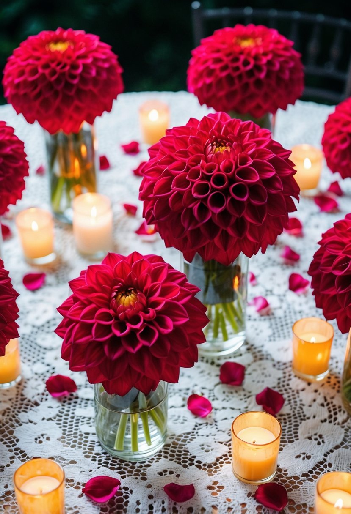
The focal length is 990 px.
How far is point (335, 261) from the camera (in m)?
1.111
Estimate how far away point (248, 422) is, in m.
1.131
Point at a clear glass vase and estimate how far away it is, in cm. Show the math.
Pixel: (221, 302)
Edges: (215, 261), (226, 354)
Apparent size = √((226 − 215)² + (354 − 261)²) = 94 px
Physical size ≈ 11.9 cm
Distance from the camera = focal length × physical size / apparent size = 990 × 11.9 / 94 = 125.3 cm
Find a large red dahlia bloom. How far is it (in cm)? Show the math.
Pixel: (218, 188)
Edges: (141, 185), (298, 191)
Apparent size = √((298 − 141)² + (191 − 185)²) = 157 px
Physical size ≈ 17.8 cm
Distance from the camera = focal length × physical size / apparent size = 990 × 17.8 / 157 = 112.2 cm
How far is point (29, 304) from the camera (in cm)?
135.1
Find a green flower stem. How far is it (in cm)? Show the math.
Pixel: (121, 433)
Edges: (117, 449), (124, 414)
Apparent size = √((124 − 117)² + (449 − 414)²) = 36 px
Physical size ≈ 4.0 cm
Distance from the camera = focal length × physical size / apparent size = 990 × 4.0 / 36 = 110.0 cm
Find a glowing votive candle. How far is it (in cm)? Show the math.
Pixel: (255, 447)
Edges: (253, 483), (257, 411)
Apparent size = √((257 − 253)² + (483 − 411)²) = 72 px
Physical size ≈ 8.0 cm
Distance from the camera = focal length × physical size / apparent size = 990 × 8.0 / 72 = 110.0 cm
